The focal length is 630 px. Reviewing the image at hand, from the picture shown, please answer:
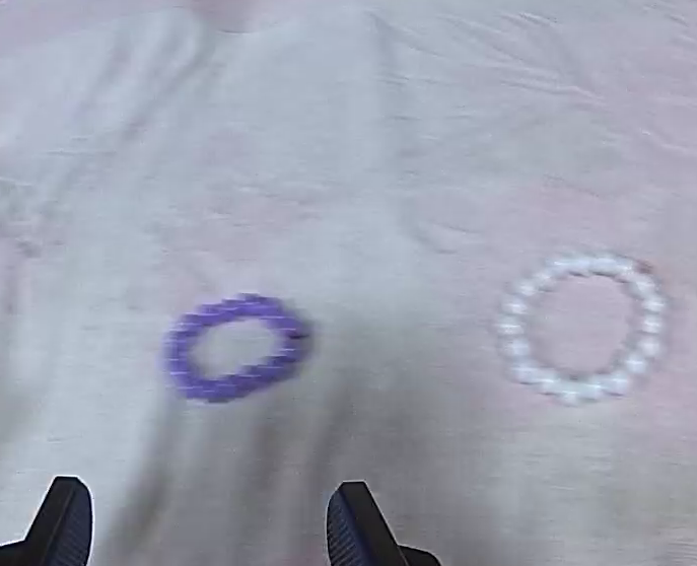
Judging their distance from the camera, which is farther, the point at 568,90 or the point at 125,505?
the point at 568,90

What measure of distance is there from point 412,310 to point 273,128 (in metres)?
0.179

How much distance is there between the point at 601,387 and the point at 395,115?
199 millimetres

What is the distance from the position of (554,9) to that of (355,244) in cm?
25.8

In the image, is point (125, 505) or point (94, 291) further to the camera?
point (94, 291)

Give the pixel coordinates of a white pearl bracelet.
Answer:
(581,328)

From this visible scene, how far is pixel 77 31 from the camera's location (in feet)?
1.751

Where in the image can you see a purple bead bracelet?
(236,348)

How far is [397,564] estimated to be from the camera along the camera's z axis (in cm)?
8.5

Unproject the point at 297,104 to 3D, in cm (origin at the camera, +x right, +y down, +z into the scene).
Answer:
(-2.9, -11.3, 38.5)

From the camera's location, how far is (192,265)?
11.72 inches

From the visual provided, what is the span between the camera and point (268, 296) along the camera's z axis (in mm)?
268

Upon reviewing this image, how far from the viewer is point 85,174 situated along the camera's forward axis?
1.334 ft

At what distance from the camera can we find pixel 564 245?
0.248m

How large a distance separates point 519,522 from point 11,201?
16.10 inches

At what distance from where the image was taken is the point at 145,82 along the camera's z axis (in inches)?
18.97

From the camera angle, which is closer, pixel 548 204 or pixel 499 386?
pixel 499 386

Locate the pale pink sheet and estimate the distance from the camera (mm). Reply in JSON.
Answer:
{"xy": [295, 123], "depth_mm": 368}

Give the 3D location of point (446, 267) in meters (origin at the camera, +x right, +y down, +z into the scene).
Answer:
(0.041, -0.007, 0.255)

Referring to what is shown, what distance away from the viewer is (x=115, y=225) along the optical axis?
347mm
